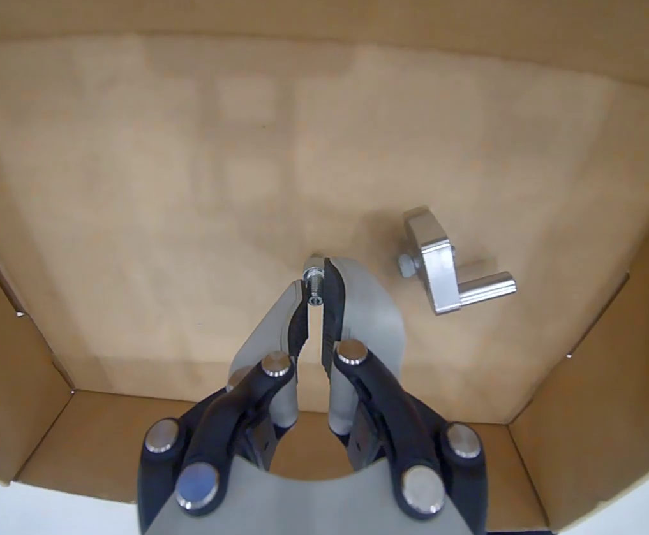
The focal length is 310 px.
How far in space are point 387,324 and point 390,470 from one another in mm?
48

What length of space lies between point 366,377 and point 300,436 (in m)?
0.132

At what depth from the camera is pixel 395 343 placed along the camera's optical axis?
10.3cm

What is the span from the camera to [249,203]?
12.2 cm

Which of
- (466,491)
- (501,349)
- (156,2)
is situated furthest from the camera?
(501,349)

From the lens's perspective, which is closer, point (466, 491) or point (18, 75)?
point (466, 491)

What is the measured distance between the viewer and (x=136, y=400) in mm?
190

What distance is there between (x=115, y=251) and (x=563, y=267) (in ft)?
0.667

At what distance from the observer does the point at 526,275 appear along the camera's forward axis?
0.474 ft

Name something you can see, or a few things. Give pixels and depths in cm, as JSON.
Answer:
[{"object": "L-shaped silver bracket", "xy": [450, 270], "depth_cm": 11.4}]

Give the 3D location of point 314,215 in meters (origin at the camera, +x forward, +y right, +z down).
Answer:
(0.126, -0.003, -0.021)

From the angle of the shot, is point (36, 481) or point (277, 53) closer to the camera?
point (277, 53)

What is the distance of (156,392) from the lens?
0.617ft

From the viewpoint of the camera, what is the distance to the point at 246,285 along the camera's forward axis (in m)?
0.144

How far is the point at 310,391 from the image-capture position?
0.187 meters

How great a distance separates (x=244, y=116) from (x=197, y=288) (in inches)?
3.18

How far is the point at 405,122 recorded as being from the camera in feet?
0.357

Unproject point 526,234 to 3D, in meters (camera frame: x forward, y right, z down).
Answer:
(0.133, 0.086, -0.014)
